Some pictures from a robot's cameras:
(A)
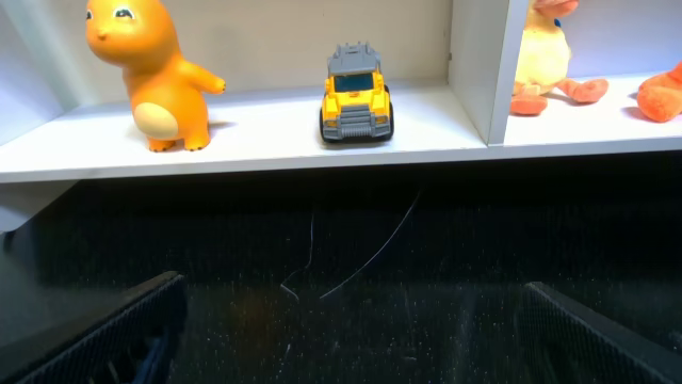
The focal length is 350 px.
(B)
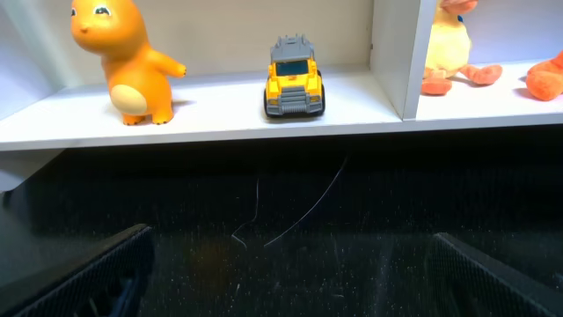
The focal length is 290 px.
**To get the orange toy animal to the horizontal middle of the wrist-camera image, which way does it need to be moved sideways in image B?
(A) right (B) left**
B

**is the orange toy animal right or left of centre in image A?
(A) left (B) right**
B

